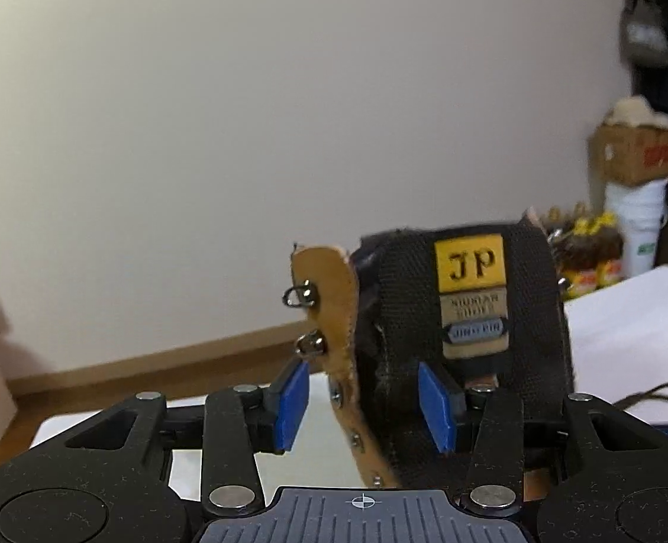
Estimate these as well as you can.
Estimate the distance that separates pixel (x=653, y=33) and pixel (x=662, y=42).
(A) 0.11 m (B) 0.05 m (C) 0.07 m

C

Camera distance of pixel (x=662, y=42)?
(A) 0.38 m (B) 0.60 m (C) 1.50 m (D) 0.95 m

C

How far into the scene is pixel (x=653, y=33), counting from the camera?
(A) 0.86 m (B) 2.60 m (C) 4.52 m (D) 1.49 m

D

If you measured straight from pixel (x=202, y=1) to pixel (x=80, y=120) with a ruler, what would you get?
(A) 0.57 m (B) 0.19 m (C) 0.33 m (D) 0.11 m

A

